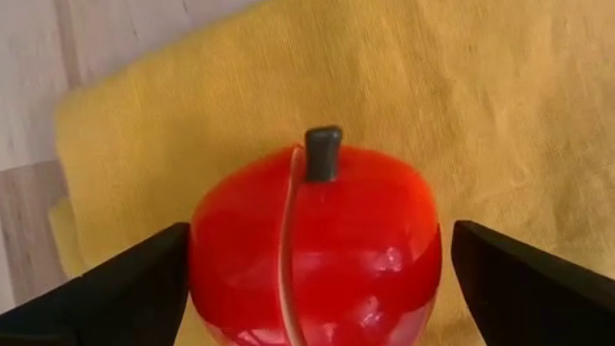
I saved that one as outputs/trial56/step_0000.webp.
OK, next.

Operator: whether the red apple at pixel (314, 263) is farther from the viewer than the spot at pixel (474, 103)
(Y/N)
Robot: N.
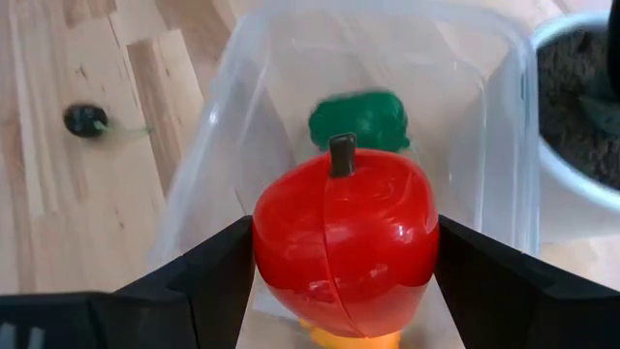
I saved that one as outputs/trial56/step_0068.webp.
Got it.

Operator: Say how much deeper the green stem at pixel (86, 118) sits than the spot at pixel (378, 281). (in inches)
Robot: 5.0 in.
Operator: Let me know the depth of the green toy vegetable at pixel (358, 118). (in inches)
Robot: 6.5 in.
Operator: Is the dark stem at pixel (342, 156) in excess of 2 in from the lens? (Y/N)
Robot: Y.
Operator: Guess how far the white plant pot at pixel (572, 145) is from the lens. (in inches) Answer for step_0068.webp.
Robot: 4.9 in.
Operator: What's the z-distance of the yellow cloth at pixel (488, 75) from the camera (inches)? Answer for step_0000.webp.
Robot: 4.5 in.
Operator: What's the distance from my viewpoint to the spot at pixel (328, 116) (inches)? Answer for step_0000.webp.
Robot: 4.6 in.
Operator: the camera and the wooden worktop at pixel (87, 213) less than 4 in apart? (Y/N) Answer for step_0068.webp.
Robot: N.
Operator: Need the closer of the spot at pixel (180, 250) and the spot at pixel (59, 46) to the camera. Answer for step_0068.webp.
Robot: The spot at pixel (180, 250).
